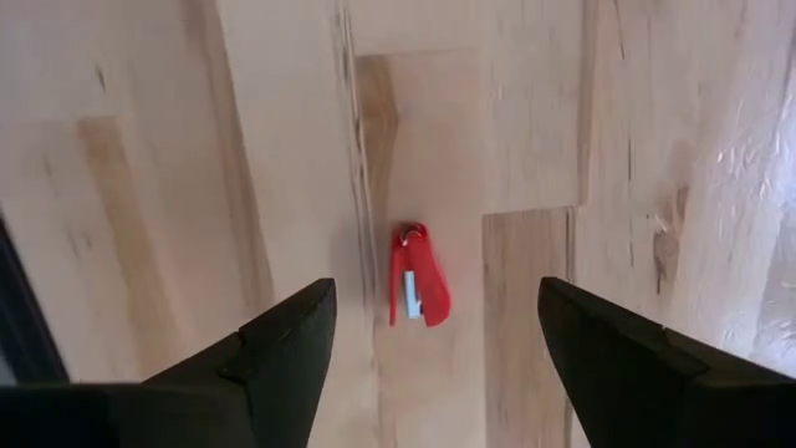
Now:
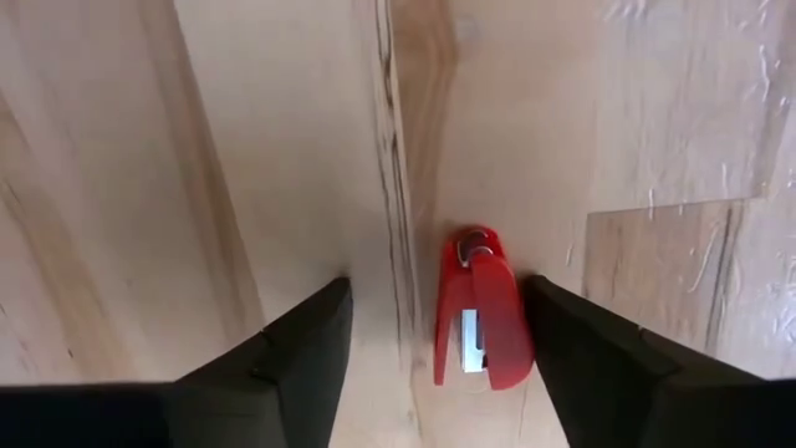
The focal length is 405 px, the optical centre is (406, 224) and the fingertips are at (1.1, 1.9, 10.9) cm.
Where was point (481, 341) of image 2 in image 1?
[418, 294]
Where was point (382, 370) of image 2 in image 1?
[353, 329]
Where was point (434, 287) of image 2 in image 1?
[387, 264]
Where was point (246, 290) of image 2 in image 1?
[263, 273]
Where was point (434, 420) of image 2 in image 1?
[389, 357]
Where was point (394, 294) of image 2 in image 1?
[362, 272]
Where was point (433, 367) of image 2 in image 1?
[389, 313]
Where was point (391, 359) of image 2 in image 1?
[359, 320]
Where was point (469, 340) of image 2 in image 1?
[410, 292]
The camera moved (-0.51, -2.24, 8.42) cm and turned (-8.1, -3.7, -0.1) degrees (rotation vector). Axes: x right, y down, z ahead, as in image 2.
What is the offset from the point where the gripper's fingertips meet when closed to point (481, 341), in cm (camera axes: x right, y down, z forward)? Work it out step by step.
Match in image 1: (418, 294)
Lens distortion: small
With the camera's turn undone = (418, 294) rotated by (8.1, 3.7, 0.1) degrees = (444, 236)
Disparity in y = 236 − 341 = -105 px
Pixels from centre = 236 − 224 = 12 px
Depth = (focal length × move down − pixels from centre × move ahead) / disparity = (405 × (-2.24) − 12 × 8.42) / (-105) = (-907.2 − 101.04) / (-105) = -1008.24 / (-105) = 9.6 cm
Right of the camera = (x − centre x) × depth / focal length = (481 − 406) × 9.6 / 405 = 1.8 cm
Down from the camera = (y − centre y) × depth / focal length = (341 − 224) × 9.6 / 405 = 2.8 cm
From the fingertips = (right, down, depth) − fingertips = (1.8, 2.8, 9.6) − (1.1, 1.9, 10.9) = (0.7, 0.9, -1.3) cm
Would closing now pinch that exact spot? yes
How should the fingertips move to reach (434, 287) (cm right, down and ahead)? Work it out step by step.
Match in image 1: (387, 264)
Lens distortion: small
With the camera's turn undone = (387, 264) rotated by (8.1, 3.7, 0.1) degrees = (413, 207)
Disparity in y = 207 − 287 = -80 px
Pixels from centre = 207 − 224 = -17 px
Depth = (focal length × move down − pixels from centre × move ahead) / disparity = (405 × (-2.24) − (-17) × 8.42) / (-80) = (-907.2 − (-143.14)) / (-80) = -764.06 / (-80) = 9.6 cm
Right of the camera = (x − centre x) × depth / focal length = (434 − 406) × 9.6 / 405 = 0.7 cm
Down from the camera = (y − centre y) × depth / focal length = (287 − 224) × 9.6 / 405 = 1.5 cm
From the fingertips = (right, down, depth) − fingertips = (0.7, 1.5, 9.6) − (1.1, 1.9, 10.9) = (-0.4, -0.4, -1.3) cm
Would closing now pinch that exact spot? yes
